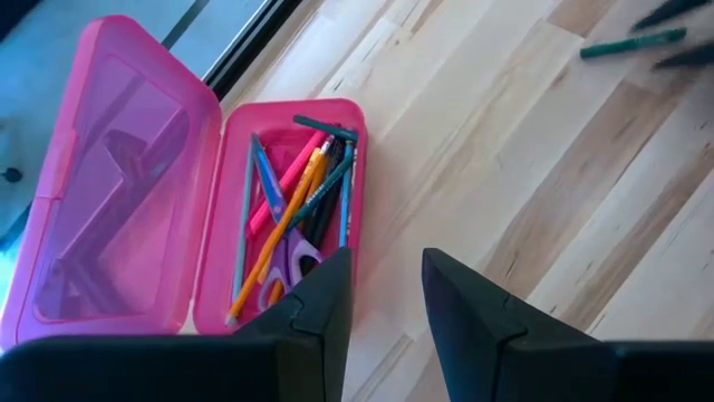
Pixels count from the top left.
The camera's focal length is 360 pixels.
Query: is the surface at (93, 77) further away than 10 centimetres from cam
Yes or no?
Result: Yes.
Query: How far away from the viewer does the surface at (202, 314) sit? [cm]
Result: Approx. 30.6 centimetres.
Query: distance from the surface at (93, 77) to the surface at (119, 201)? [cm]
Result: Approx. 8.1 centimetres.
